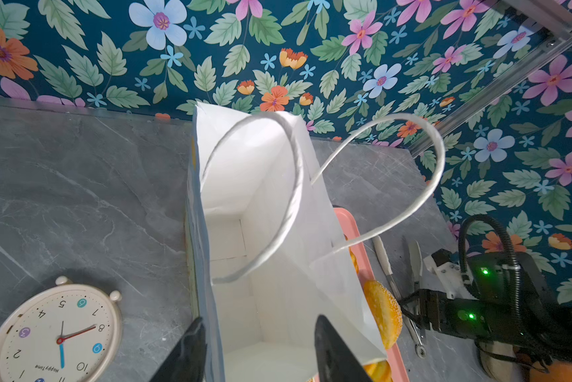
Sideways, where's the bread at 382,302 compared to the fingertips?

0.231 m right.

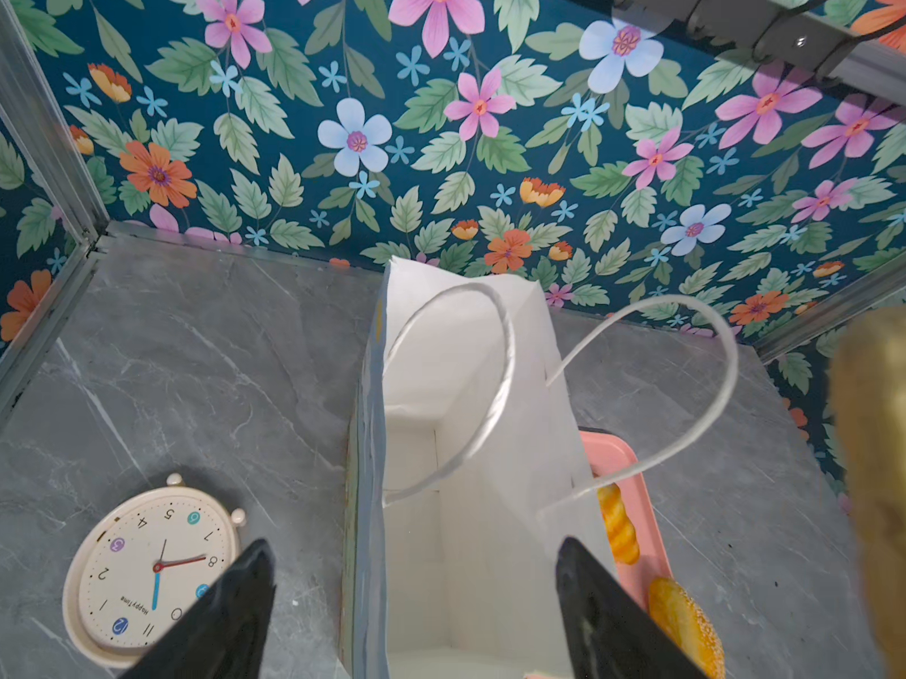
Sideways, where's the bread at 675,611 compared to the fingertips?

0.269 m right.

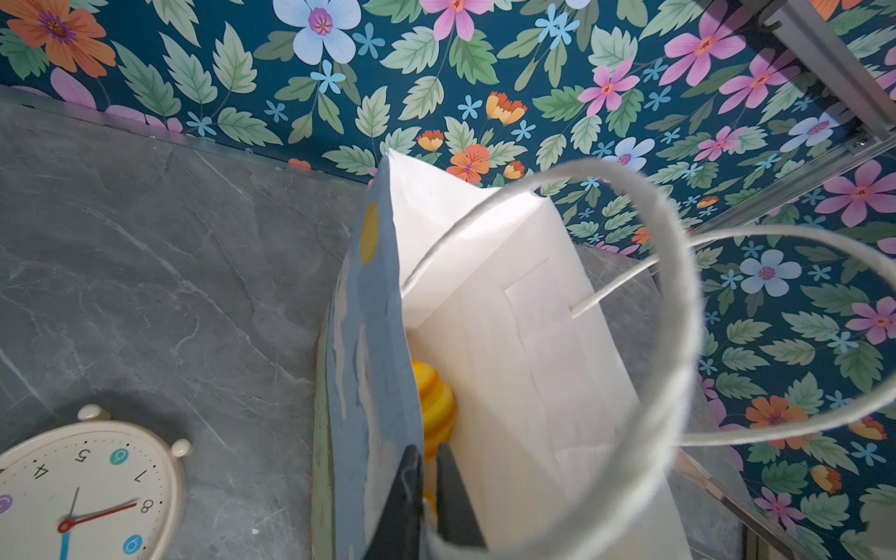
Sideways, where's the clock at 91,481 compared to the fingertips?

0.243 m left.

